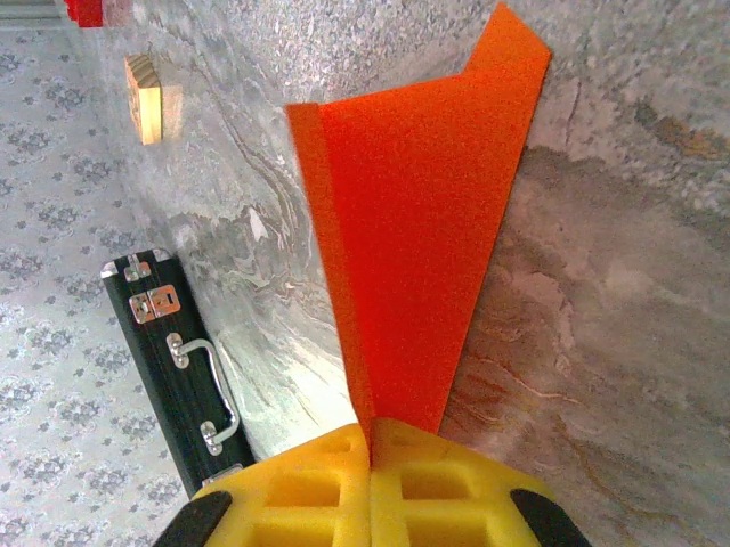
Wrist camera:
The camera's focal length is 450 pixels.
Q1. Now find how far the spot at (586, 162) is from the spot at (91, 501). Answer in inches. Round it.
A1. Approx. 32 in

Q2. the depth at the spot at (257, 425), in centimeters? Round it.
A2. Approx. 40 cm

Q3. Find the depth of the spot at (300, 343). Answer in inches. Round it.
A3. Approx. 9 in

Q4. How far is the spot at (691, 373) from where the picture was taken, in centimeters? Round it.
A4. Approx. 7 cm

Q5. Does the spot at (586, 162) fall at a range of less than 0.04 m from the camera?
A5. Nope

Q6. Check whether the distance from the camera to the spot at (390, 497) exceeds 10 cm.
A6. Nope

